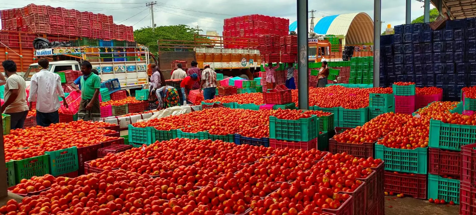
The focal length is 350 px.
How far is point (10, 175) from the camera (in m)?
4.227
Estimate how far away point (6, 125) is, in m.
6.180
